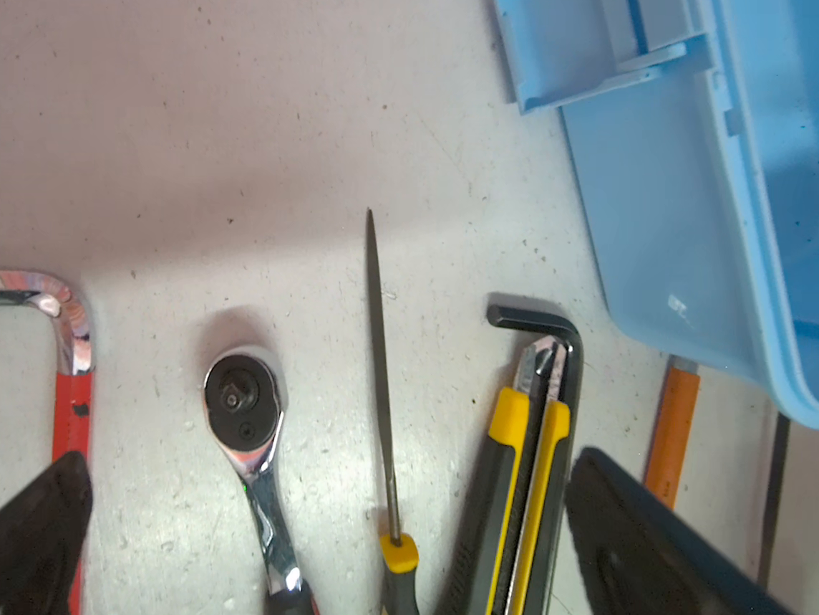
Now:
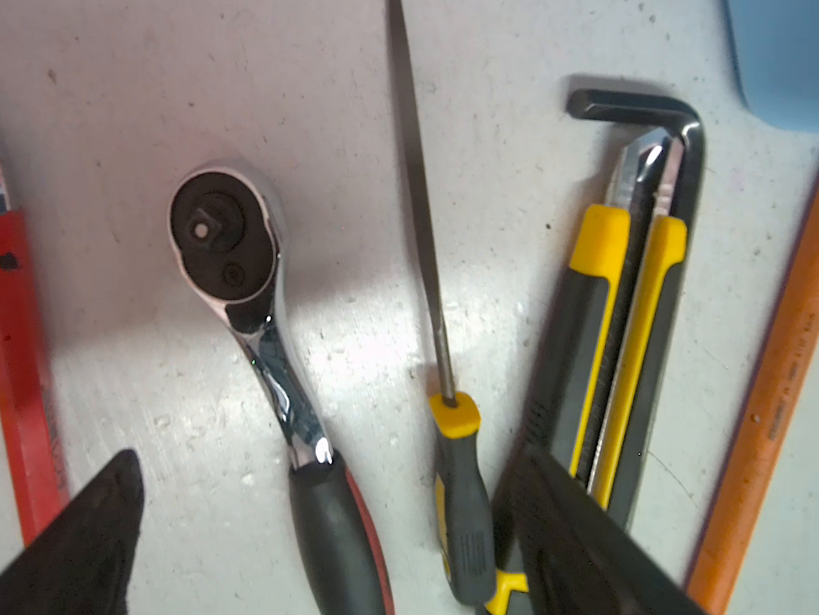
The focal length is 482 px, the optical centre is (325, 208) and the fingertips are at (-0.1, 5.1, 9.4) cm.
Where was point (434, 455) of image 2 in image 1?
[381, 589]
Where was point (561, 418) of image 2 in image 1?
[480, 560]
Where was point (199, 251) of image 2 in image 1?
[226, 414]
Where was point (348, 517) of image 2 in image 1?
out of view
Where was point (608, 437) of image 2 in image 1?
[518, 579]
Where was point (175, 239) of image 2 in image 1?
[205, 399]
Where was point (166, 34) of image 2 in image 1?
[216, 250]
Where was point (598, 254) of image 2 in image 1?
[507, 427]
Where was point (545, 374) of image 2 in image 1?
[469, 522]
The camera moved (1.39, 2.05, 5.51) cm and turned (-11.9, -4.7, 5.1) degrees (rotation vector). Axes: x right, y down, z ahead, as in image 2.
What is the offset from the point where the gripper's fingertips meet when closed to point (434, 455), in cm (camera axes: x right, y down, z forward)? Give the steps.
Match in image 1: (381, 589)
Lens distortion: small, but non-square pixels can throw off triangulation
Depth ≈ 15.3 cm
Right of the camera ≈ 3.5 cm
Down from the camera ≈ 7.4 cm
Offset = (right, down, depth) − fingertips = (3.5, 7.4, 15.3) − (-0.1, 5.1, 9.4) = (3.6, 2.3, 5.9) cm
Would closing now pinch that exact spot? no
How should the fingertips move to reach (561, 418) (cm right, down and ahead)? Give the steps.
Match in image 1: (480, 560)
Lens distortion: small
With the camera's turn undone = (480, 560) rotated by (11.9, 4.7, -5.1) degrees = (529, 418)
Parallax in x = 529 − 561 = -32 px
Pixels from centre = 529 − 325 = 204 px
Depth = (focal length × move right − pixels from centre × move ahead) / parallax = (482 × 1.39 − 204 × 5.51) / (-32) = (669.98 − 1124.04) / (-32) = -454.06 / (-32) = 14.2 cm
Right of the camera ≈ 6.9 cm
Down from the camera ≈ 5.8 cm
Offset = (right, down, depth) − fingertips = (6.9, 5.8, 14.2) − (-0.1, 5.1, 9.4) = (7.0, 0.7, 4.8) cm
Would closing now pinch that exact spot? no
